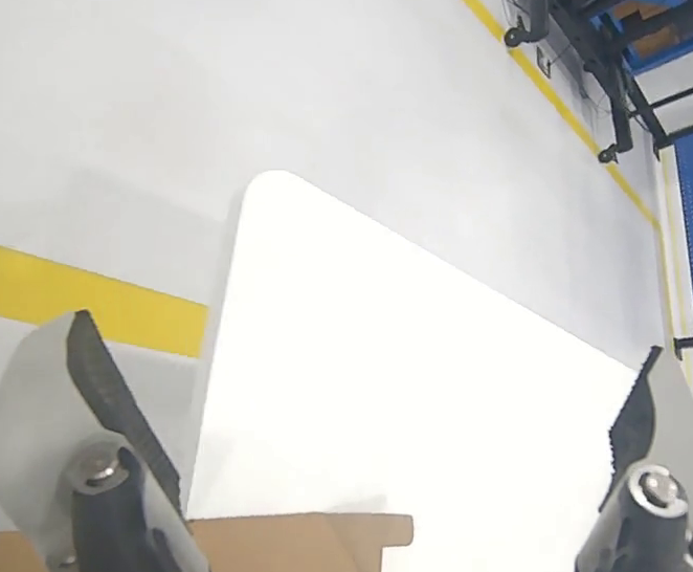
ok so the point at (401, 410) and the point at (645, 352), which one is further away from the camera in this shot point at (645, 352)
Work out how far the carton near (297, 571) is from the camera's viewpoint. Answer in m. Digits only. 0.247
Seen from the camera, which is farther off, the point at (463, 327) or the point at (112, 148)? point at (112, 148)
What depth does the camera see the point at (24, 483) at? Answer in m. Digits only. 0.082
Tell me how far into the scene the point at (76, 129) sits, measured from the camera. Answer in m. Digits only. 0.850
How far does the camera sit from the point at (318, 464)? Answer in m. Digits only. 0.276
